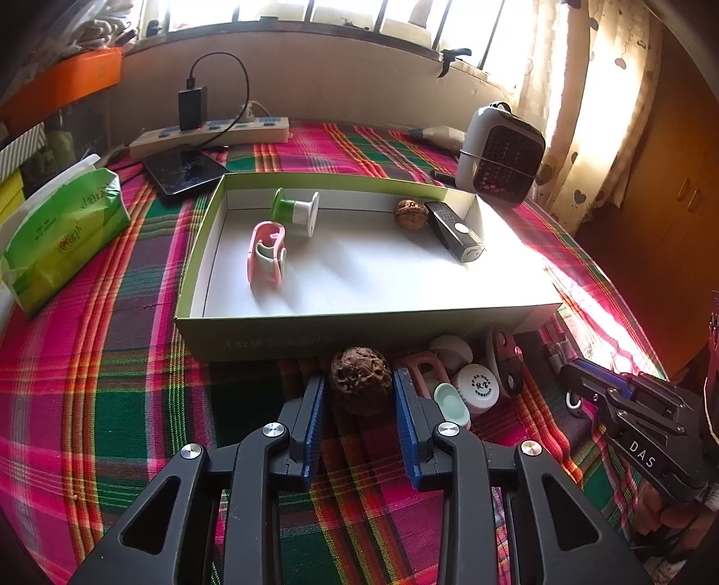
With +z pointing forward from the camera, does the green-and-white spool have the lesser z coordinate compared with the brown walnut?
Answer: no
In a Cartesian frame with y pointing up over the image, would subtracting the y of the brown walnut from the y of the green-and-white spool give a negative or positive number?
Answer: positive
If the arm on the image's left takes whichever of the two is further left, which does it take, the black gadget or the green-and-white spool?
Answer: the green-and-white spool
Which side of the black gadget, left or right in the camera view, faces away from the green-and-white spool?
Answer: right
